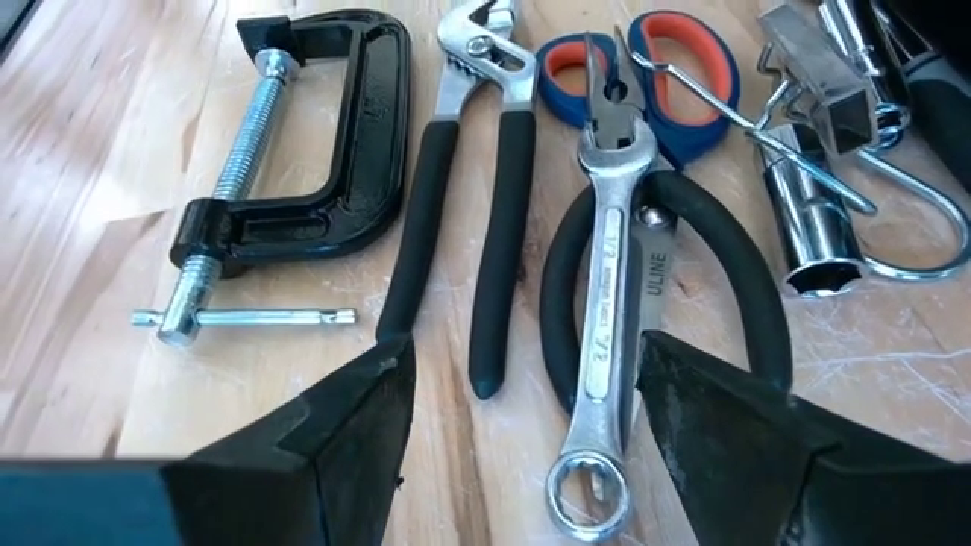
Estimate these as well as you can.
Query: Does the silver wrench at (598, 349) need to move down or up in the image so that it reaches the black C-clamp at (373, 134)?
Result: up
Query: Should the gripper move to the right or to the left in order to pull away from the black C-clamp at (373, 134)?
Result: right
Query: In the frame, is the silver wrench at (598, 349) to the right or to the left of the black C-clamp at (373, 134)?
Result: right
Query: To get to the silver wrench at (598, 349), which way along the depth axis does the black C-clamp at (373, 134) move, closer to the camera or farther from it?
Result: closer
